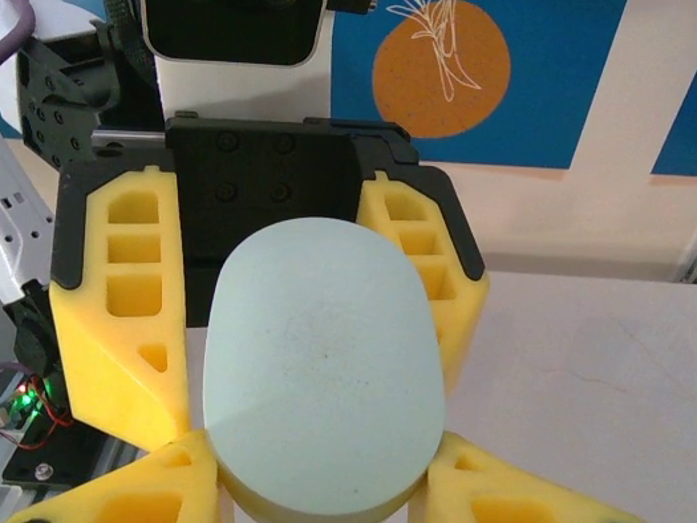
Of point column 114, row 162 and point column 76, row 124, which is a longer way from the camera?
point column 76, row 124
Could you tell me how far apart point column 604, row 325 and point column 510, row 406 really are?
roughly 201 millimeters
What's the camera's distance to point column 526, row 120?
roughly 662 millimeters
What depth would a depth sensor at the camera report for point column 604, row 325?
roughly 643 millimeters
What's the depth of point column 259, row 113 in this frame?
roughly 162 millimeters
